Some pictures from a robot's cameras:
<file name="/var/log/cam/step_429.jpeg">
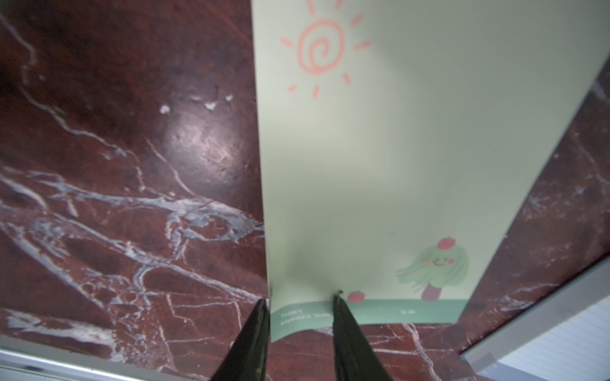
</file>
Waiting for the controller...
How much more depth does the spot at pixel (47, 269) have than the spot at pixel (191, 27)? around 3.8 centimetres
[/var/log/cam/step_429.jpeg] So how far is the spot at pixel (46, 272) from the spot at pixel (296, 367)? around 14.9 centimetres
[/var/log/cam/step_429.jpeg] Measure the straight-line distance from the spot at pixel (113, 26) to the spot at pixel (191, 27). around 2.2 centimetres
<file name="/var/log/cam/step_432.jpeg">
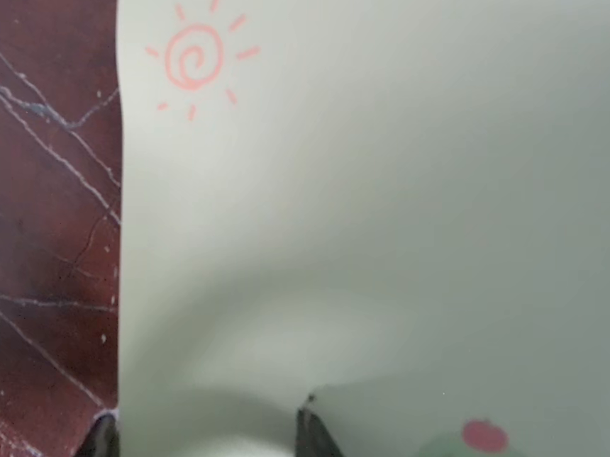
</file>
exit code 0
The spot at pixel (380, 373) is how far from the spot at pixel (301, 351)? around 1.5 centimetres
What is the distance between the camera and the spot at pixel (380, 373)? around 9.5 centimetres
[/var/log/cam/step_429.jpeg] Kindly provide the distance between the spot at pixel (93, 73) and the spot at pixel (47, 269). around 9.3 centimetres
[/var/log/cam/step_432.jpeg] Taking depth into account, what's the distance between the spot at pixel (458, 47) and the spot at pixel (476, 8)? around 0.5 centimetres
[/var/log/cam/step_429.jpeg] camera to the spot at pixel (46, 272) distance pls around 10.1 centimetres
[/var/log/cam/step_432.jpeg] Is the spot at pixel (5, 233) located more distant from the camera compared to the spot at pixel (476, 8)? yes
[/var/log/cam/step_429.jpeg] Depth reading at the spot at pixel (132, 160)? around 7.9 centimetres
